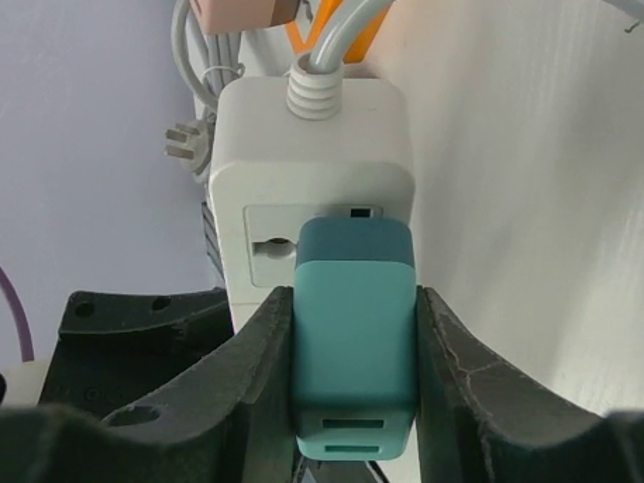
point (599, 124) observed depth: 17.4 cm
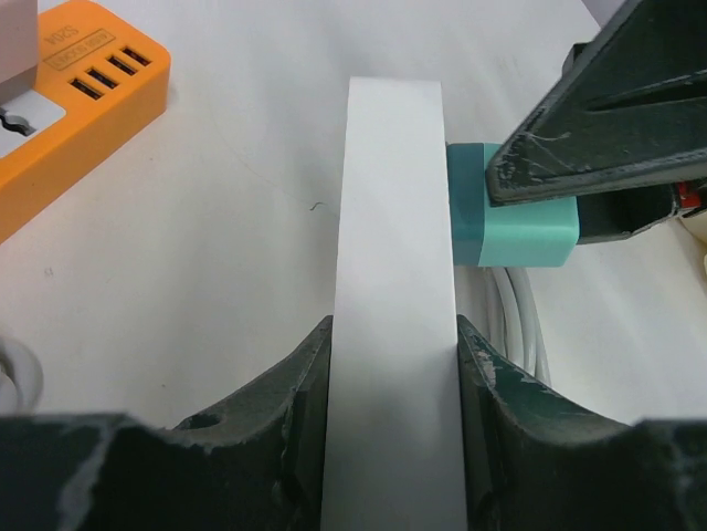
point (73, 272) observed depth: 19.9 cm
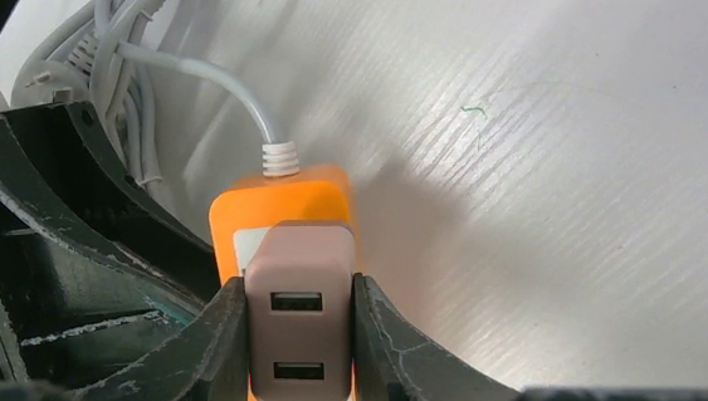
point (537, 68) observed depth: 20.8 cm
